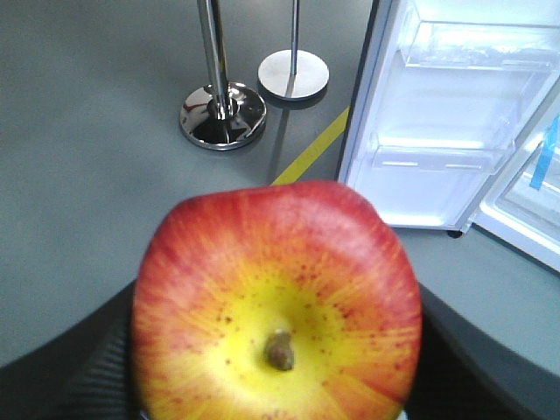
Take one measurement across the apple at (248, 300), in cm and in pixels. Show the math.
Physical size ≈ 6.1 cm
Opposite edges: (134, 300), (420, 300)
Size in pixels = 420 − 134 = 286 px
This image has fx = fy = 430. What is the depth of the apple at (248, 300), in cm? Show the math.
Distance from the camera = focal length × physical size ÷ size in pixels = 430 × 6.1 ÷ 286 = 9.2 cm
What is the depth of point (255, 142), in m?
1.532
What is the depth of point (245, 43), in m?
1.860
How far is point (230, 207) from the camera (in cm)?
9.6
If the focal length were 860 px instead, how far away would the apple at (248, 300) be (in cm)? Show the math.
Distance from the camera = focal length × physical size ÷ size in pixels = 860 × 6.1 ÷ 286 = 18.3 cm
